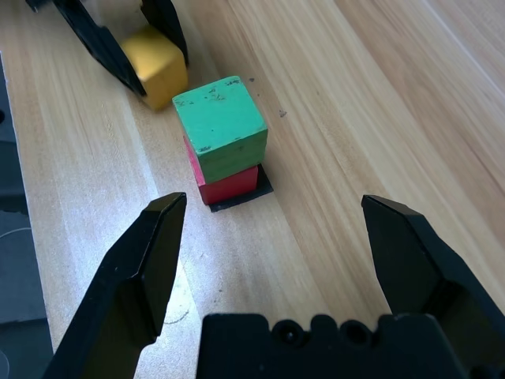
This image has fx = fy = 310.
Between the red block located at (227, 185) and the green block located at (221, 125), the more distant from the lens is the red block.
